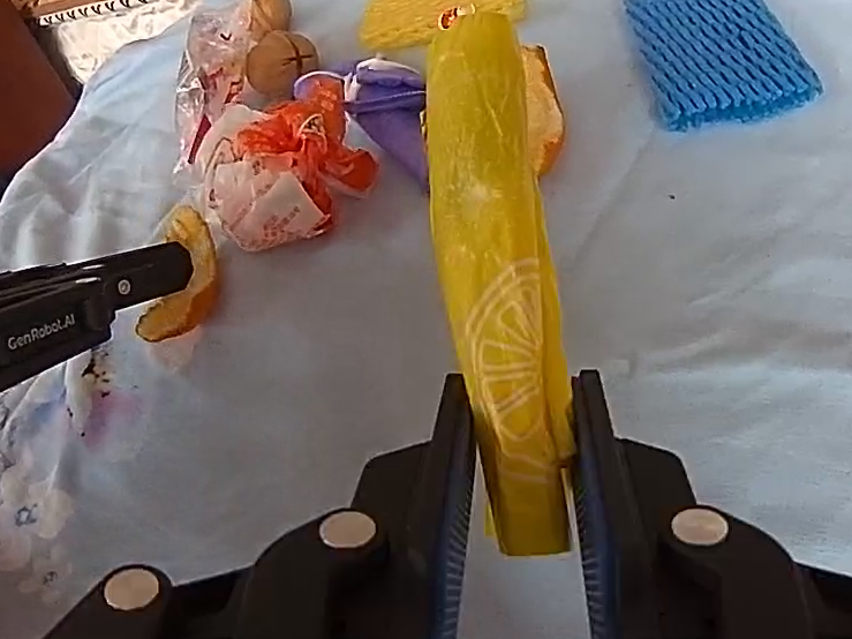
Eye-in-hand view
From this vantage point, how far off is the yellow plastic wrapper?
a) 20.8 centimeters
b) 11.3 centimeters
b)
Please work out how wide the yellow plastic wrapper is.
1.9 centimeters.
